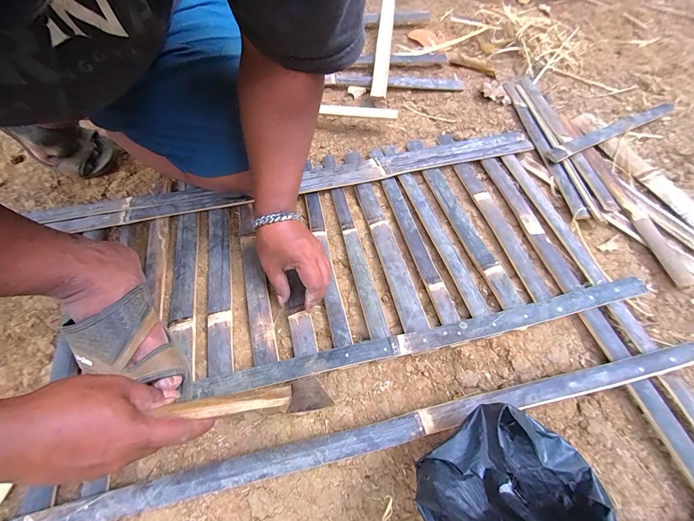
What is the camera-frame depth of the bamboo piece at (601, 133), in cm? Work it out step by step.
Edges: (547, 158), (673, 106)
Real size parallel to the image plane: about 27.8 cm
Size in the image = sqrt((673 - 547)^2 + (158 - 106)^2) = 136 px
Focal length: about 300 px
Distance from the camera = focal length * real size / size in the image = 300 * 27.8 / 136 = 61.3 cm
